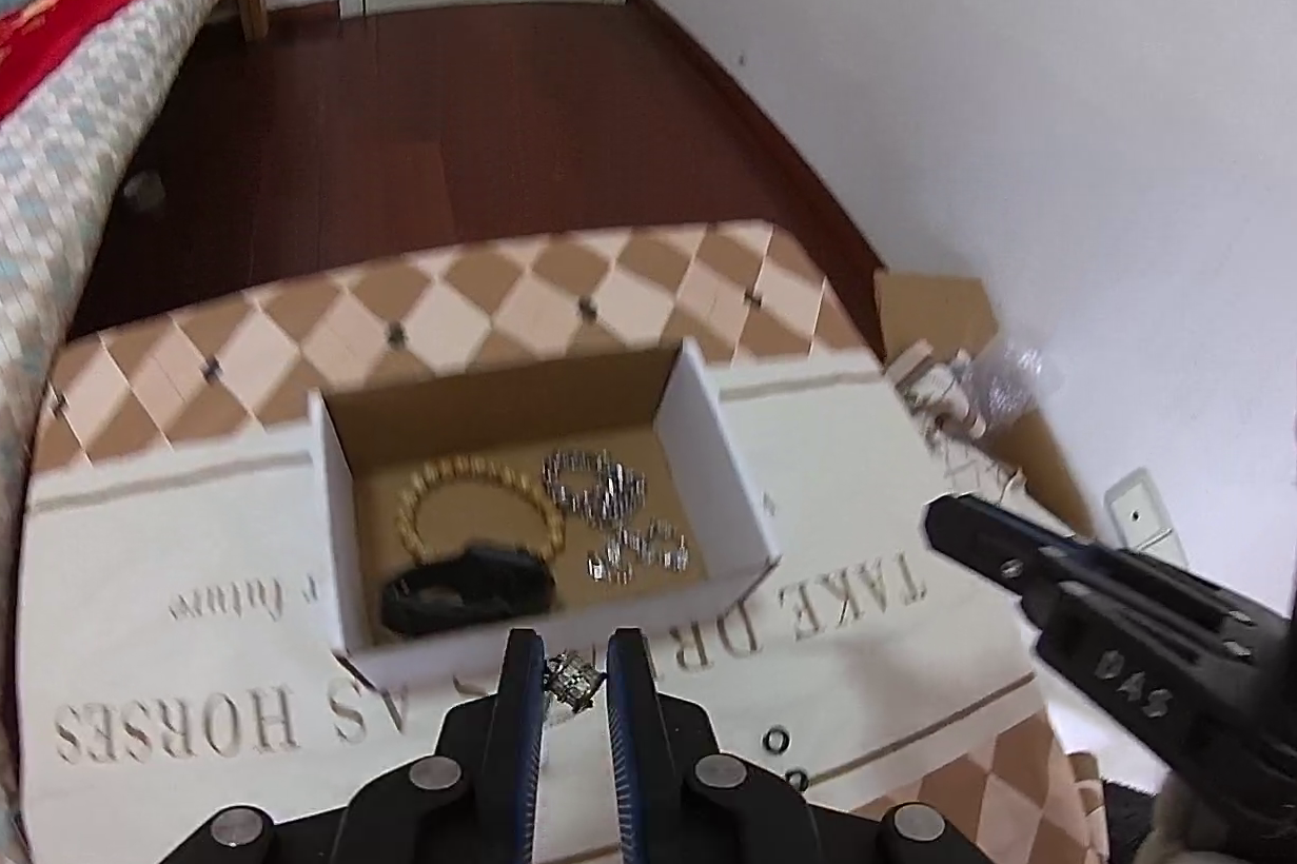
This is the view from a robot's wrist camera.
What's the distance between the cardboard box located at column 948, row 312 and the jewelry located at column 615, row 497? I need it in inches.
27.9
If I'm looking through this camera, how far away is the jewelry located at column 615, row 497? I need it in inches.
13.3
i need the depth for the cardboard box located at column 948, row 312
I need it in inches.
30.4
